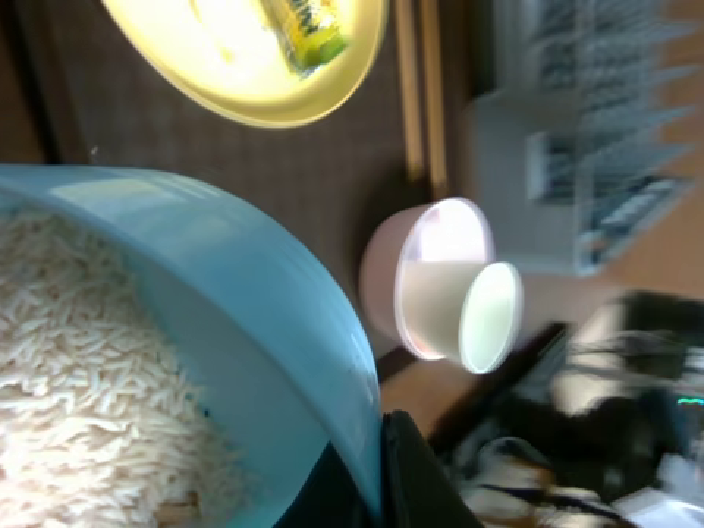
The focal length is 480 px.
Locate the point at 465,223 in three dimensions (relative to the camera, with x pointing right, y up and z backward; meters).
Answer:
(0.090, 0.032, -0.372)

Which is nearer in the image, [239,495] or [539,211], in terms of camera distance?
[239,495]

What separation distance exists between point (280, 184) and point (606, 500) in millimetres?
403

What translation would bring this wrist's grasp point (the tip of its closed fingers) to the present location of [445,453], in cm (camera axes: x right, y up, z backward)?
(8.5, -14.5, -34.9)

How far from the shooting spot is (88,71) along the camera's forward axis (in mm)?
211

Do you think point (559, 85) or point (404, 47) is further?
point (559, 85)

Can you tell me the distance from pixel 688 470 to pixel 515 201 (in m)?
0.28

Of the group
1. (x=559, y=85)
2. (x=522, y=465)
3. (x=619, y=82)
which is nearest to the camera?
(x=559, y=85)

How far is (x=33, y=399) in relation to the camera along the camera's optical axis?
0.12 meters

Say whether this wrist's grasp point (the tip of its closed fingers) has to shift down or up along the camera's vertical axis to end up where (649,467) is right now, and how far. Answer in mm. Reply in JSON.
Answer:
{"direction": "down", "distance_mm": 140}

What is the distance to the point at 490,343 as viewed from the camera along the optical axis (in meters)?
0.33

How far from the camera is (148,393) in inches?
4.94

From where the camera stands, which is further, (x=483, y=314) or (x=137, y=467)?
(x=483, y=314)

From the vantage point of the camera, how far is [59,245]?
0.11 metres

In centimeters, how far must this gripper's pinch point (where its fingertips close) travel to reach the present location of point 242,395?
4.1

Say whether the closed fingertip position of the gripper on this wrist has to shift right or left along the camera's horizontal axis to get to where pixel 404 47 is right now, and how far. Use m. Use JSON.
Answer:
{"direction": "right", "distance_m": 0.036}

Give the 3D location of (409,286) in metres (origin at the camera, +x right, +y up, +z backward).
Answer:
(0.041, -0.016, -0.330)

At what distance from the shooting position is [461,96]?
16.43 inches

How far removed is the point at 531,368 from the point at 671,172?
49.1 cm

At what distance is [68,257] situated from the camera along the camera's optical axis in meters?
0.11

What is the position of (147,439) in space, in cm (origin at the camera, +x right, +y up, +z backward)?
(-5.4, -4.6, -12.6)

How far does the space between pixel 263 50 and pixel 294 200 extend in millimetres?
87

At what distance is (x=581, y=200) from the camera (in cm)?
39.2

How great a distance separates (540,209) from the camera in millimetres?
416

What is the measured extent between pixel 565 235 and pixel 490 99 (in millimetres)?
137

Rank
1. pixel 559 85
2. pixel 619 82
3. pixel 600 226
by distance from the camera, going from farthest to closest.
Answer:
pixel 619 82
pixel 600 226
pixel 559 85

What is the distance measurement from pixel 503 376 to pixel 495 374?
0.02 metres
